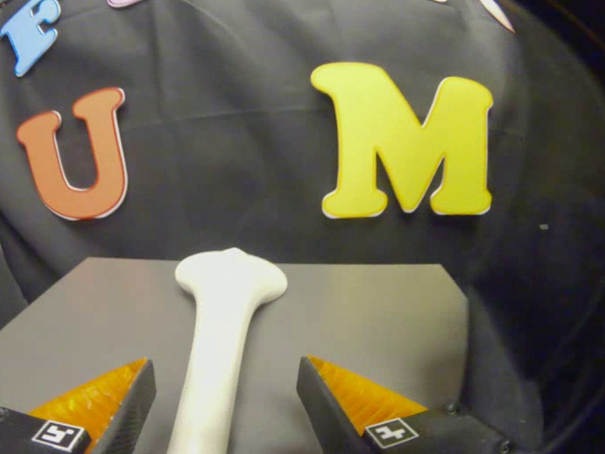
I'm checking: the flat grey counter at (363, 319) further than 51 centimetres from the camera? no
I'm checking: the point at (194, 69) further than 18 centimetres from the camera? yes
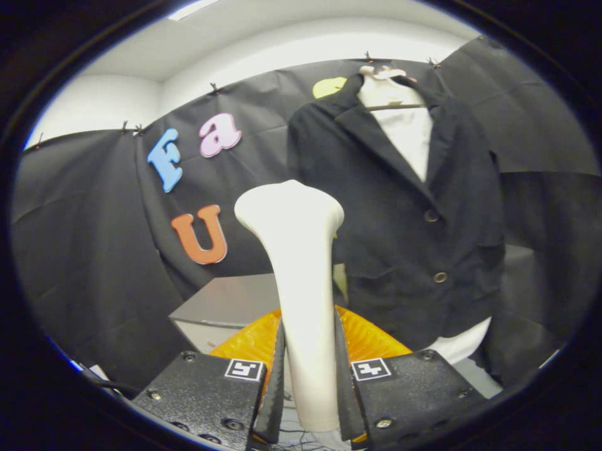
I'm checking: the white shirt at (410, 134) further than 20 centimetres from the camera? yes
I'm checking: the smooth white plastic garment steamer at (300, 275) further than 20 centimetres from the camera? no
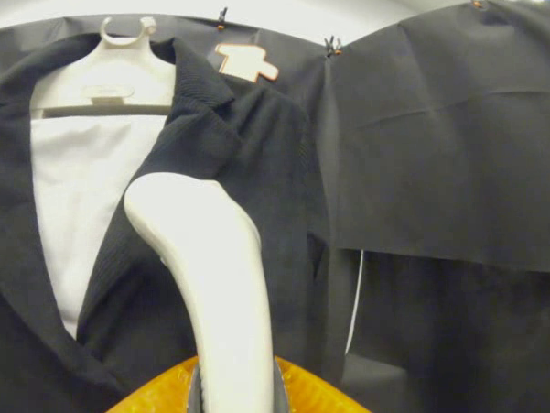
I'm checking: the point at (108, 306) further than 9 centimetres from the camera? yes
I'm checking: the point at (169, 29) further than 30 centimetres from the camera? yes
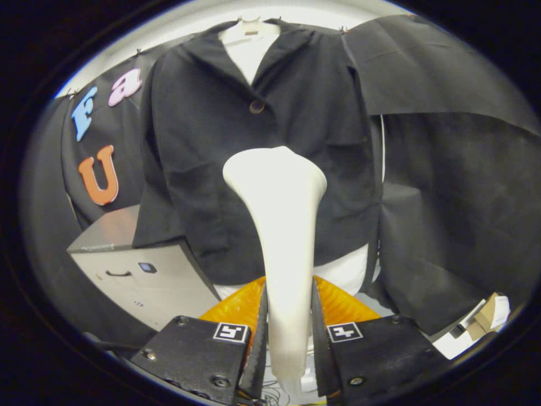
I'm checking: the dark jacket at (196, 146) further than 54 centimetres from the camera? no
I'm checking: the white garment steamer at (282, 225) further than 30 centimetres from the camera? no
